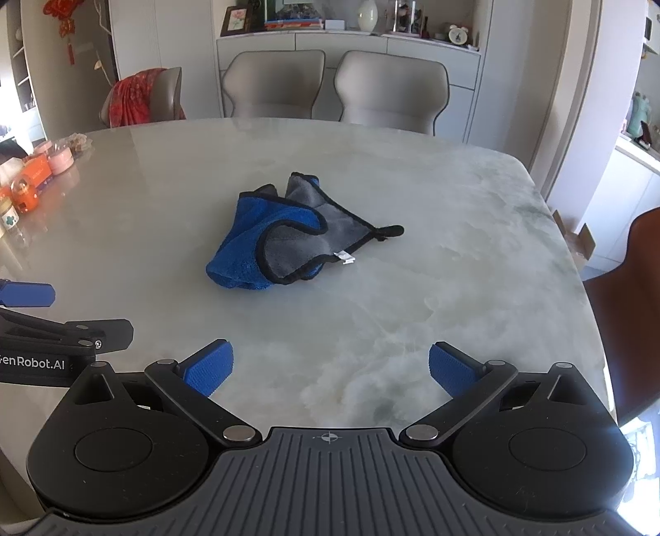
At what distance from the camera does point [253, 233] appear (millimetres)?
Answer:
296mm
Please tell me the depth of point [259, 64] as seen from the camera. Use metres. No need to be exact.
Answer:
1.05m
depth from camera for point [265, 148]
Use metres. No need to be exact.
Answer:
0.58m
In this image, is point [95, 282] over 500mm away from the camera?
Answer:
Nope
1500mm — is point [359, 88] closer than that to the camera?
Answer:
Yep
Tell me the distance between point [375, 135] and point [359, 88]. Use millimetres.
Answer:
587mm
